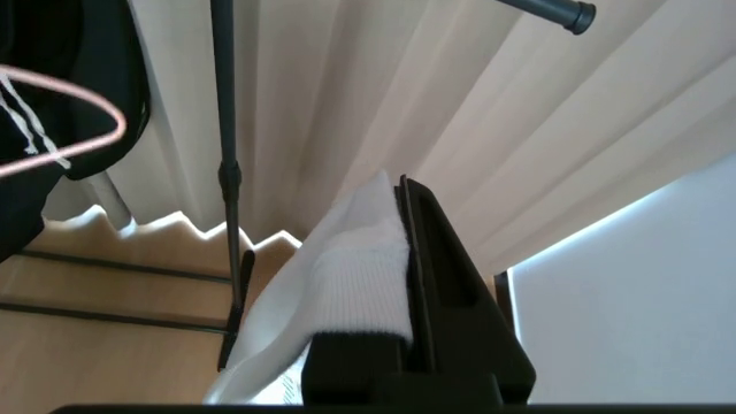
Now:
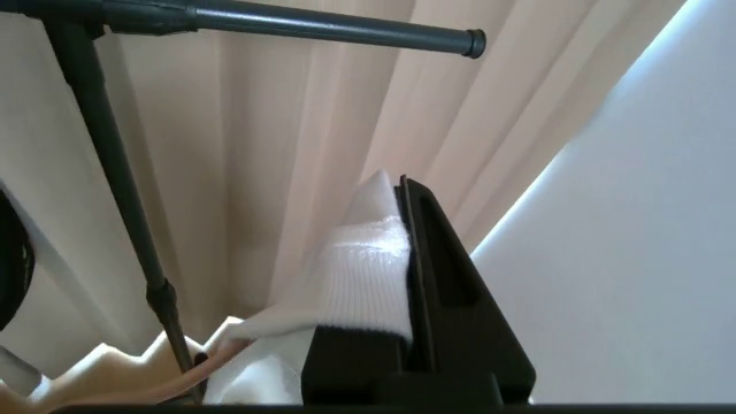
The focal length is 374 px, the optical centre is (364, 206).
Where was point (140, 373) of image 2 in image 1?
[200, 248]
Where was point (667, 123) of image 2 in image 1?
out of view
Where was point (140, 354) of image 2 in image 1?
[205, 231]
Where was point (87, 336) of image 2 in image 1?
[171, 200]
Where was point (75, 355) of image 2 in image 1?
[158, 212]
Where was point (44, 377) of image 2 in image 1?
[133, 220]
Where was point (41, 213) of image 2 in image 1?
[164, 80]
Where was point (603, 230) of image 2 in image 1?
[679, 284]
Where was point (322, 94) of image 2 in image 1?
[428, 43]
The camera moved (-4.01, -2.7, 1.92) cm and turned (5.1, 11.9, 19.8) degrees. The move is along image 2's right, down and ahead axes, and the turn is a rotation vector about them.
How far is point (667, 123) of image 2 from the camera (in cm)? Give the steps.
Match in image 1: out of view, so can't triangulate
Estimated depth ≈ 77.5 cm
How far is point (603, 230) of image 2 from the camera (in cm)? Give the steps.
Match in image 1: (679, 284)
Lens distortion: too large to triangulate
Estimated depth ≈ 92.0 cm
